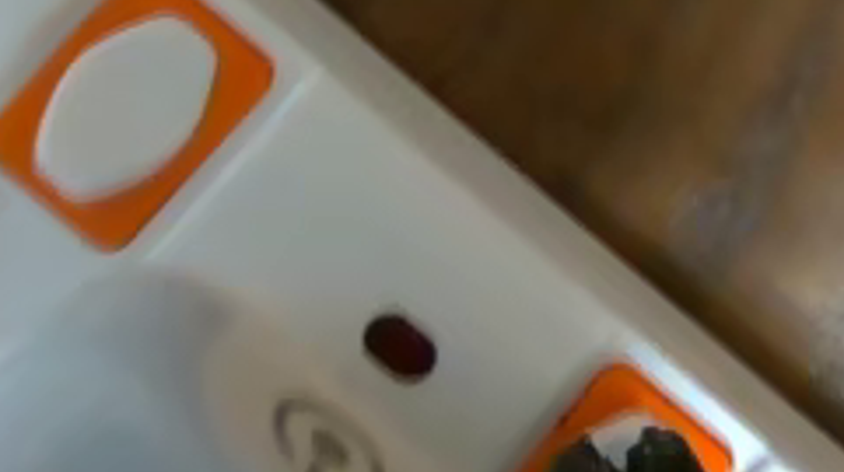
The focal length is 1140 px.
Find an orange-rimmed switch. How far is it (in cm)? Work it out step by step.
Location: (152, 78)
Edge pixels: (44, 202), (213, 12)
Apparent span = √((213 − 44)² + (202 − 12)²) = 254 px
True span ≈ 2.2 cm
Depth = focal length × true span ÷ apparent span = 1140 × 2.2 ÷ 254 = 9.9 cm
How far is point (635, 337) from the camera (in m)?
0.105
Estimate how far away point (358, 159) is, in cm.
10.1
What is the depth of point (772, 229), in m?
0.117
